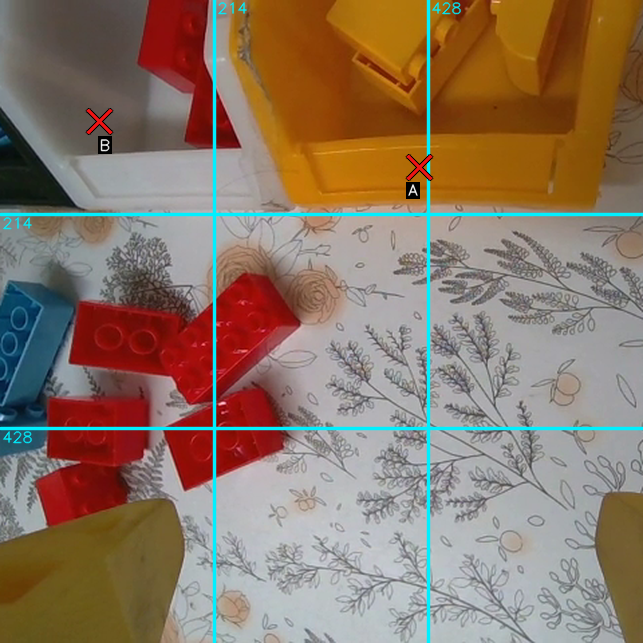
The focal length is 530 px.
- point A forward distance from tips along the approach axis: 12.8 cm
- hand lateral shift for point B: 14.0 cm left
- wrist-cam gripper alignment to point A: 1.3 cm right; 4.2 cm up
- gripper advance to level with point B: 20.5 cm
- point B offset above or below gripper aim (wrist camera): 5.3 cm up
